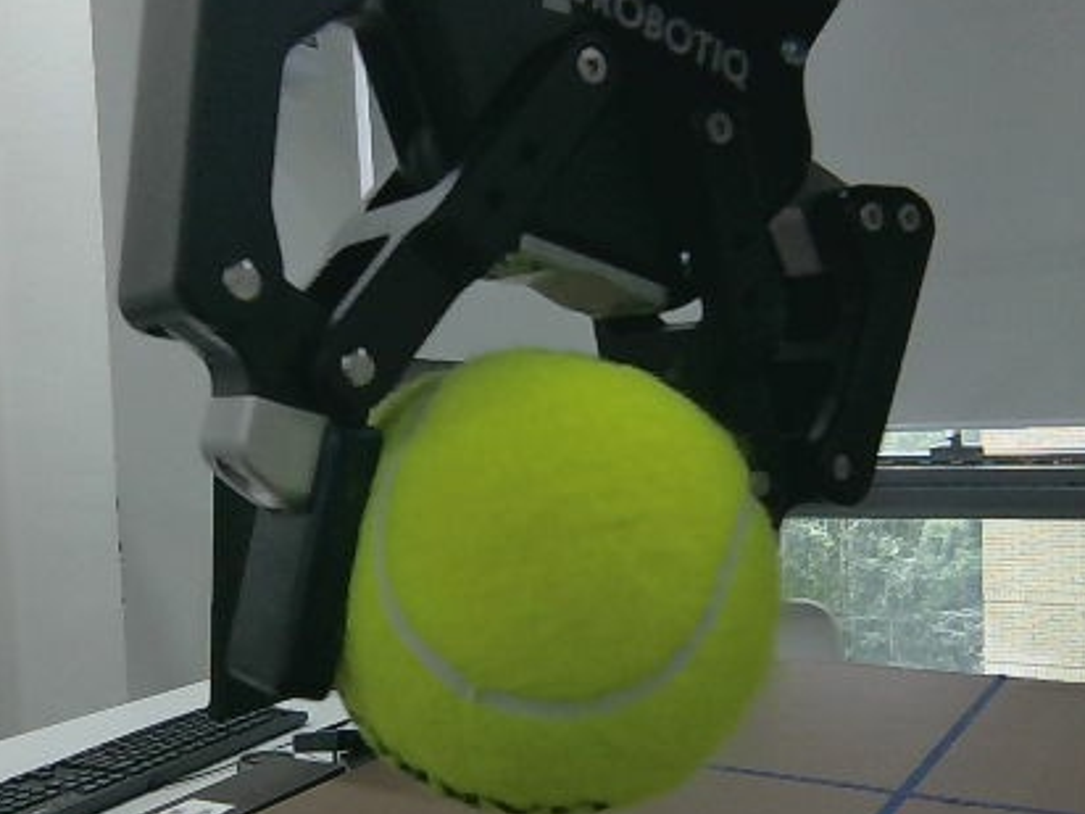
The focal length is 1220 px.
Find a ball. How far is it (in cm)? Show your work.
Position in the image: (562, 586)
Endpoints: (526, 813), (608, 364)
Apparent size = √((608 − 526)² + (813 − 364)²) = 456 px
Physical size ≈ 8.3 cm
Distance from the camera = focal length × physical size / apparent size = 1220 × 8.3 / 456 = 22.2 cm
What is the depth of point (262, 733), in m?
1.42
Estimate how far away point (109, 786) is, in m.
1.24
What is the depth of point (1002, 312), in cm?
228.1
